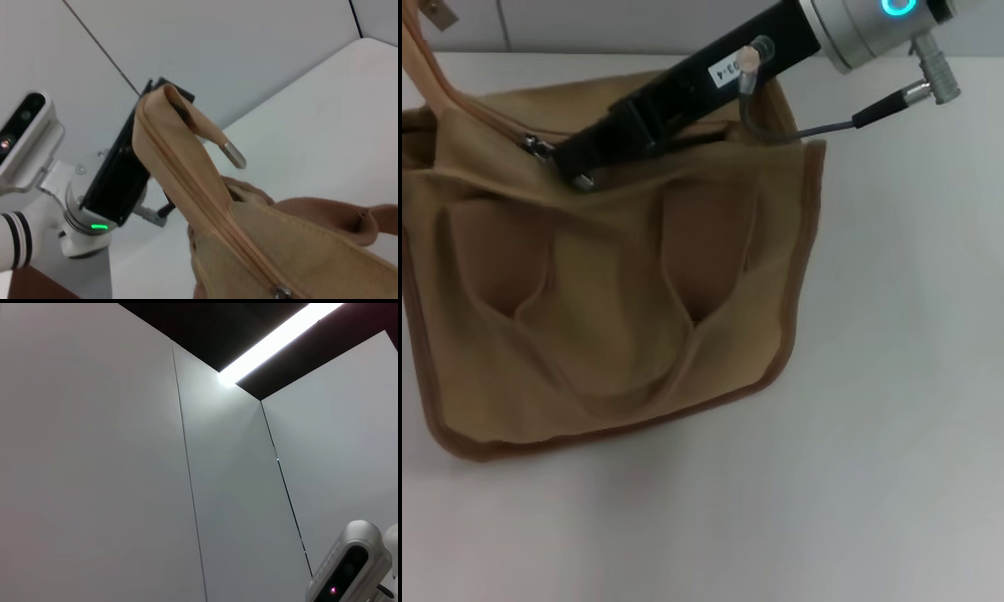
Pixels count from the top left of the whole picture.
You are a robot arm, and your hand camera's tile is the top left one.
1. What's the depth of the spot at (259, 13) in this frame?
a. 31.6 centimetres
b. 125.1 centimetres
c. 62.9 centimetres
c. 62.9 centimetres
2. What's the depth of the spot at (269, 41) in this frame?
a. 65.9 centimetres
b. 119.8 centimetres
a. 65.9 centimetres
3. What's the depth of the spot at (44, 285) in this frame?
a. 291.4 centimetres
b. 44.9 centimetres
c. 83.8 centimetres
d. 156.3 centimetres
c. 83.8 centimetres
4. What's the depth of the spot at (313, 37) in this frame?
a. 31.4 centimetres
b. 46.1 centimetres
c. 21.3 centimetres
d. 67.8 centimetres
d. 67.8 centimetres
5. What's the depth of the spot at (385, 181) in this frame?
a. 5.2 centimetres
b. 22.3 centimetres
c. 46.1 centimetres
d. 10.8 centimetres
c. 46.1 centimetres
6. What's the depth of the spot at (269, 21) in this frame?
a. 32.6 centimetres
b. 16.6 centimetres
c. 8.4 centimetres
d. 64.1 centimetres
d. 64.1 centimetres
